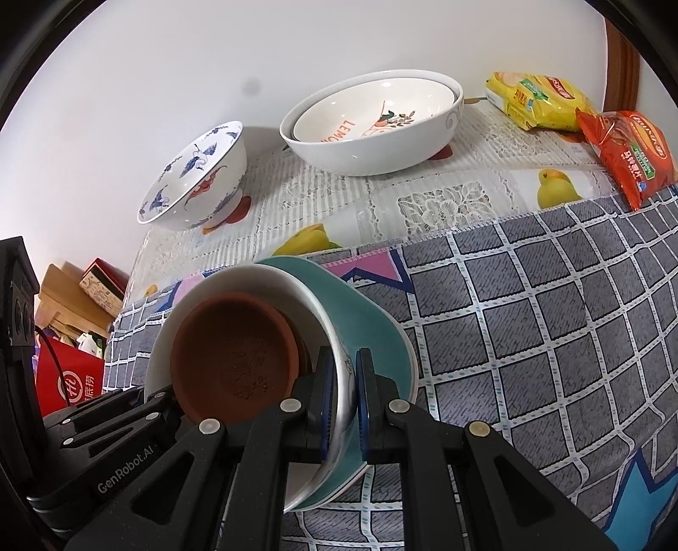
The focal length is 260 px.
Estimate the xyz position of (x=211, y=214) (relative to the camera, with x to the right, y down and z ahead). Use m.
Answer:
(-0.154, -0.086, 0.265)

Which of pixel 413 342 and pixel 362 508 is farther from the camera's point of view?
pixel 413 342

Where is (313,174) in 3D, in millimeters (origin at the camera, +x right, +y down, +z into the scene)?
(-36, -134, 283)

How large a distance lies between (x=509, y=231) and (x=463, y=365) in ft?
0.364

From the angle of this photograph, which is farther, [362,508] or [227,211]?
[227,211]

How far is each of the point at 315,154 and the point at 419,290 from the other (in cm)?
14.2

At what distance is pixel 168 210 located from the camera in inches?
8.39

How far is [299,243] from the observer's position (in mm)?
223

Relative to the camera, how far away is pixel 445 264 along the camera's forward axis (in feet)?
0.580

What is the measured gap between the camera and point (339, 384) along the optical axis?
0.299 ft

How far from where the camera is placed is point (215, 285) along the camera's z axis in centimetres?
13.4

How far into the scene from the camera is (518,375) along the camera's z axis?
0.127 meters

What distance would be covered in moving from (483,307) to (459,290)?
21mm

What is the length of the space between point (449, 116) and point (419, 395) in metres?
0.211

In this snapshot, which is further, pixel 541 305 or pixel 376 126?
pixel 376 126

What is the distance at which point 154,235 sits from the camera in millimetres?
372

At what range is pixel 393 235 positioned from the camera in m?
0.202

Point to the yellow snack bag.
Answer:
[538,98]
